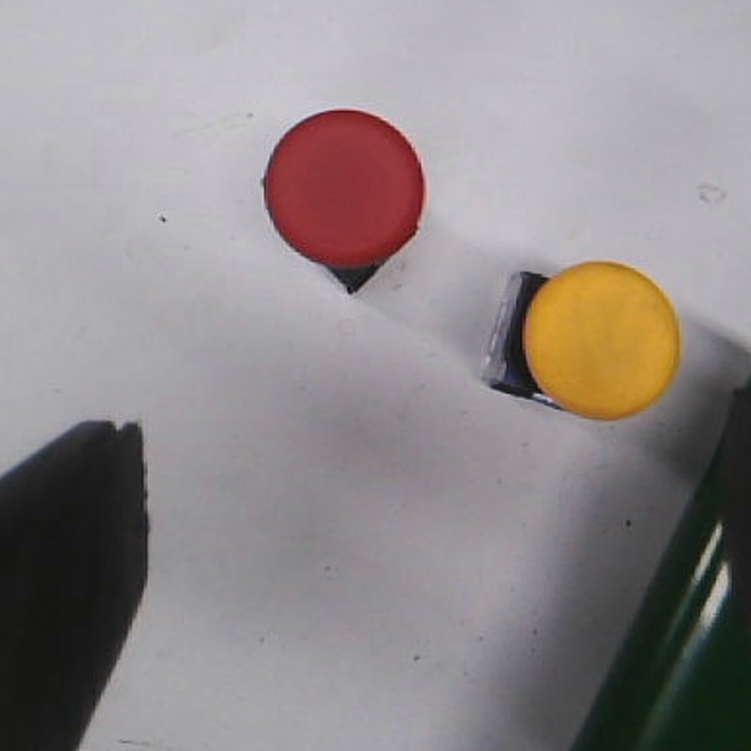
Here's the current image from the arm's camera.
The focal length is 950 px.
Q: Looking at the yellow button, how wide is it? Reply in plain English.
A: About 3.8 cm across.
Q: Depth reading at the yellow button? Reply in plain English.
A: 23.1 cm from the camera.
